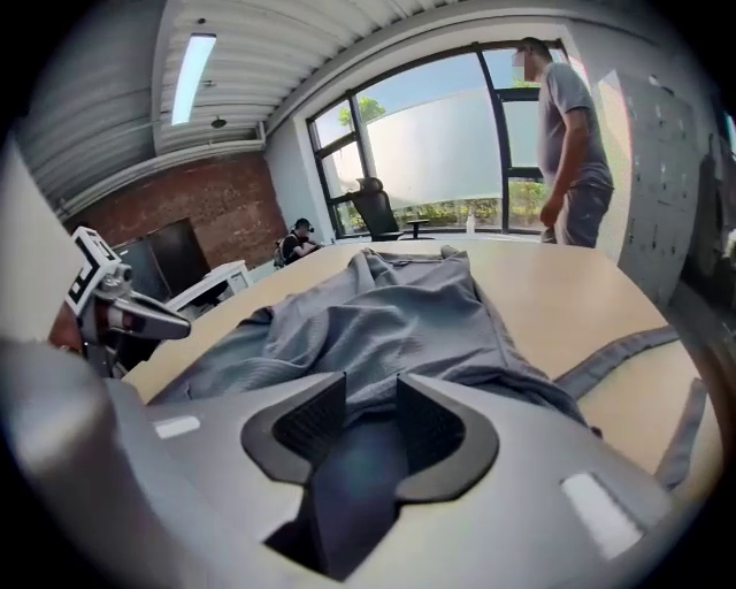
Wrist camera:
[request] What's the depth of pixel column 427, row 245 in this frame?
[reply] Looks like 0.483 meters.
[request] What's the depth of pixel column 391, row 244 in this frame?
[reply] Looks like 0.579 meters.
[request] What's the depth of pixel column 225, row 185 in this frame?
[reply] Looks like 2.078 meters.
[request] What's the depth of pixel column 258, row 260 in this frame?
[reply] Looks like 2.822 meters.
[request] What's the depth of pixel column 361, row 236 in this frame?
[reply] Looks like 2.698 meters.
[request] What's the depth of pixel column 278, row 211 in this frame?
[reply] Looks like 2.962 meters.
